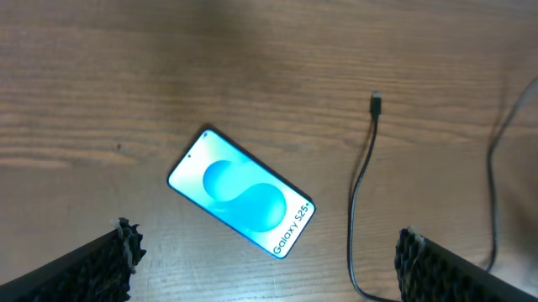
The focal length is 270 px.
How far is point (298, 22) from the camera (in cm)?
33.6
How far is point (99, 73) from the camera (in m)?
0.28
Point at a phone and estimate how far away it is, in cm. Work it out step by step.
Position in the image: (219, 176)
Edges: (185, 152), (302, 231)
Size in pixels = √((302 − 185)² + (231 − 152)²) = 141 px
Actual size ≈ 15.7 cm
Depth = focal length × actual size / size in pixels = 270 × 15.7 / 141 = 30.1 cm
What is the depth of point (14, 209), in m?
0.26
